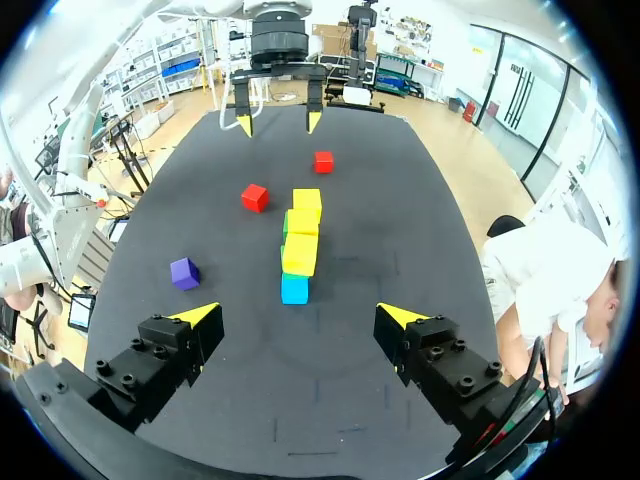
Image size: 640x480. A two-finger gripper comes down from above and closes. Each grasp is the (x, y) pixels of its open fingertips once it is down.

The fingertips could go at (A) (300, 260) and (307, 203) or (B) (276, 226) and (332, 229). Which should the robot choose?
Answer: B

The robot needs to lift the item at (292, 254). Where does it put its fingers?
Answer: [[278, 236], [326, 240]]

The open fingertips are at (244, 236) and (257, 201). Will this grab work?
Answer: No

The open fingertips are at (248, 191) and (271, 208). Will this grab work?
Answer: Yes

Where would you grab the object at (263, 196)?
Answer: [[236, 200], [270, 211]]

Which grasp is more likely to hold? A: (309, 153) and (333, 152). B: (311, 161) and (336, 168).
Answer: B

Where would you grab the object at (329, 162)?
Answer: [[309, 165], [335, 165]]

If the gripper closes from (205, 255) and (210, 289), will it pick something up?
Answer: No

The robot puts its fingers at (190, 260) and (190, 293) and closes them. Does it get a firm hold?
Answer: Yes

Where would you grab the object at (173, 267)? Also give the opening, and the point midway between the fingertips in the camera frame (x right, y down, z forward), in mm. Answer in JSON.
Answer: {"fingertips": [[168, 267], [211, 287]], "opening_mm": 84, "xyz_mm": [-164, 61, 256]}

